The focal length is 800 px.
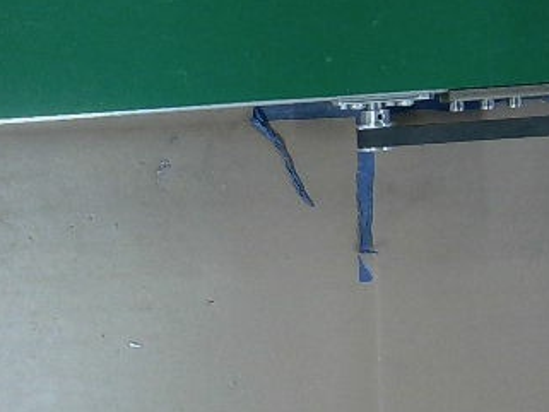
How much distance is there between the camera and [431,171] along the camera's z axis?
1.516 ft

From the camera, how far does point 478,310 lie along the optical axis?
0.469 meters

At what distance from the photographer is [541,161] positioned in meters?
0.461

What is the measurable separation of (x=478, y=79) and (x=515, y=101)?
22 millimetres

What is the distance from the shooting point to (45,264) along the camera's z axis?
1.541 feet

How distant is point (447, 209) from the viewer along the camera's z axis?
1.522ft

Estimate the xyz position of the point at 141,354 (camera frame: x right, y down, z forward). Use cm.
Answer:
(-8.0, 8.9, 47.3)

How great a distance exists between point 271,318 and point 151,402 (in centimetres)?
8.9

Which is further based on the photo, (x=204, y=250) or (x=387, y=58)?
(x=204, y=250)

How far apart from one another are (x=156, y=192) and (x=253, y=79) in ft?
0.365

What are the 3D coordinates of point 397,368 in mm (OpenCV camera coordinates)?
(74, 97, 472)

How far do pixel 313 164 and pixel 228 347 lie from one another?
0.120m

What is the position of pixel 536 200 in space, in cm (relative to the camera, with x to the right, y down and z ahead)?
(15.2, -0.3, 46.3)

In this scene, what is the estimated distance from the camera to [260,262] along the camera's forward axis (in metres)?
0.468

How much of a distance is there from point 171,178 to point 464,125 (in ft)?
0.555

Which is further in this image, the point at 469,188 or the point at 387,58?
the point at 469,188

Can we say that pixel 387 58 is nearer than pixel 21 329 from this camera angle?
Yes

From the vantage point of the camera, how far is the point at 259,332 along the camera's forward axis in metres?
0.471

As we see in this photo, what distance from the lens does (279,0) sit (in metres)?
0.386

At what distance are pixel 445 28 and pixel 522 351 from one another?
0.202 meters

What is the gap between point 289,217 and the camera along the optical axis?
0.466 meters
